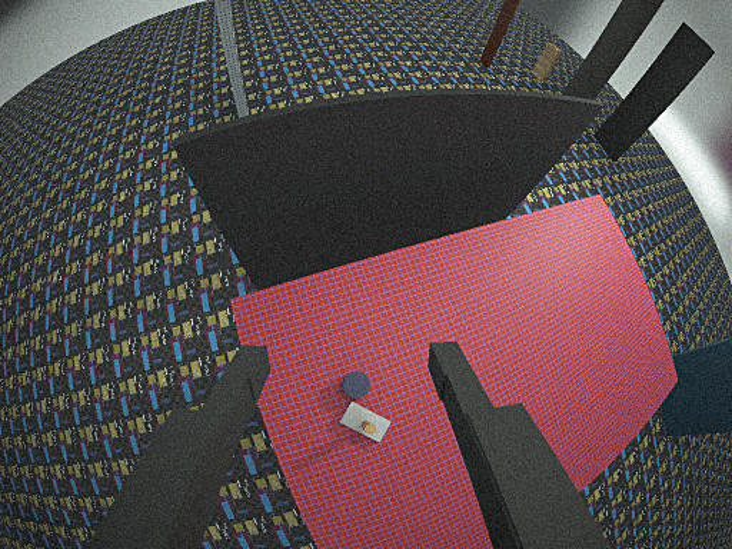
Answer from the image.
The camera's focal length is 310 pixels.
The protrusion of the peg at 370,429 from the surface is 5.6 cm.
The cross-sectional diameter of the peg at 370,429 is 1.8 cm.
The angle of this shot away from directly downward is 22°.
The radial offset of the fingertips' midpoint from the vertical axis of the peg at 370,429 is 10.0 cm.
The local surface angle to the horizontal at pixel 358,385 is 0°.
